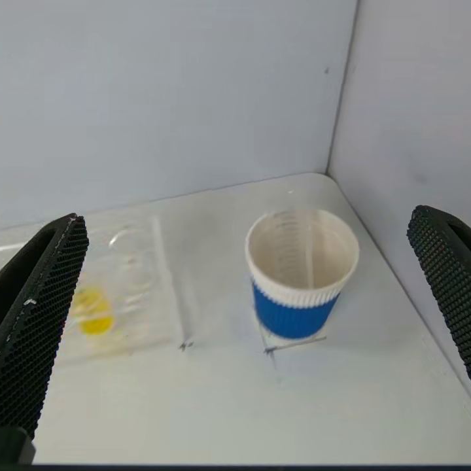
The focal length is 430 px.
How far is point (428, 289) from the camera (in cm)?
34.4
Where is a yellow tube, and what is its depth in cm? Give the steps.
Location: (95, 314)
Opposite edges: (84, 288), (99, 335)
Span in pixels = sqrt((99 - 84)^2 + (335 - 288)^2) = 49 px
Physical span ≈ 3.8 cm
Depth = focal length * physical span / span in pixels = 430 * 3.8 / 49 = 33.3 cm
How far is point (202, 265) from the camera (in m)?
0.403
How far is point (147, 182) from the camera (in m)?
0.445
